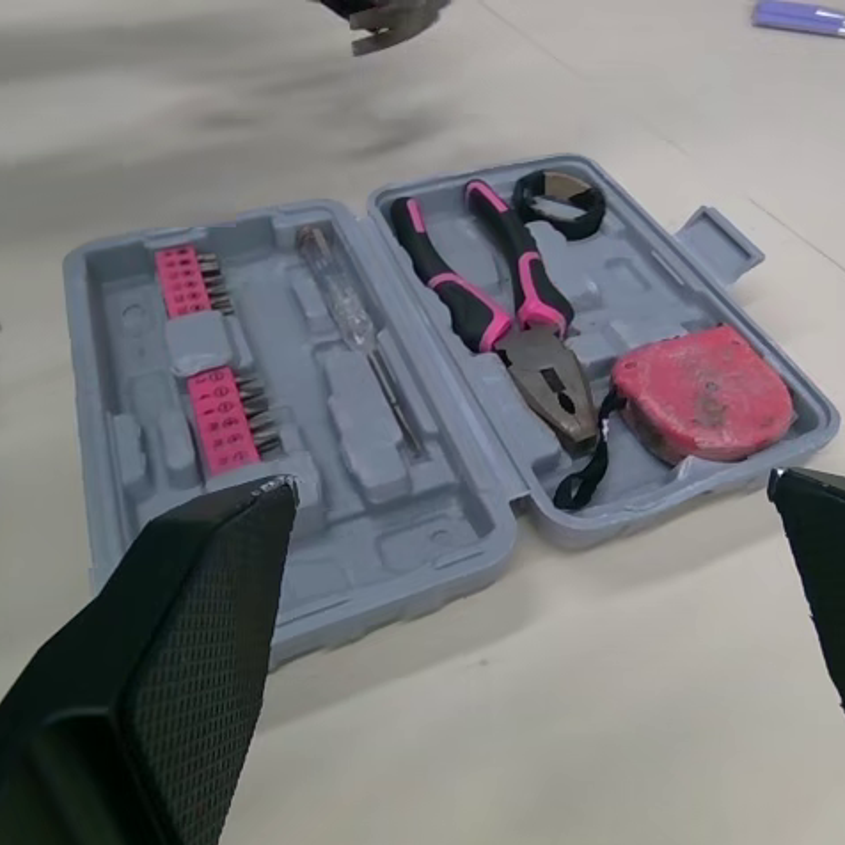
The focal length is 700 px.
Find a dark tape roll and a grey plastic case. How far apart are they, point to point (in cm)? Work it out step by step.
Dark tape roll: at (563, 187), depth ≈ 35.1 cm
Grey plastic case: at (402, 533), depth ≈ 22.2 cm
Difference in the image plane ≈ 17.0 cm
Depth difference = 35.1 − 22.2 = 12.9 cm
Distance = √(difference in the image plane² + depth difference²) = √(17.0² + 12.9²) = 21.3 cm
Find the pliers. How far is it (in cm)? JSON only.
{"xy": [547, 373], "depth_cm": 26.3}
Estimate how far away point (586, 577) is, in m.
0.222
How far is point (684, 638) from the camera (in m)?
0.210
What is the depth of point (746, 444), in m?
0.238
